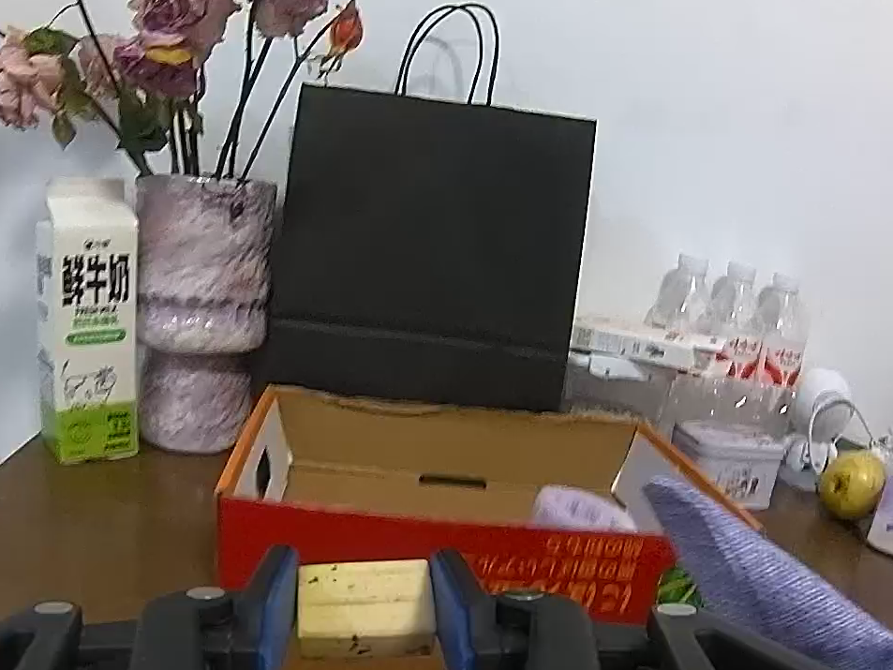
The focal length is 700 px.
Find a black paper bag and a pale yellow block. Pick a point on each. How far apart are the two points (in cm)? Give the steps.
Black paper bag: pixel (437, 255), depth ≈ 56.0 cm
Pale yellow block: pixel (364, 608), depth ≈ 13.4 cm
Difference in the image plane ≈ 16.4 cm
Depth difference = 56.0 - 13.4 = 42.6 cm
Total distance = √(difference in the image plane² + depth difference²) = √(16.4² + 42.6²) = 45.6 cm
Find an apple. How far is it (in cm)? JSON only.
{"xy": [851, 484], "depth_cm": 54.8}
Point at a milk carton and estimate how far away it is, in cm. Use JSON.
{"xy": [87, 339], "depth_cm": 52.4}
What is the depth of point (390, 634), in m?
0.13
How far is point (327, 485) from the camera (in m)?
0.56
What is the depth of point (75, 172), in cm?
64.4
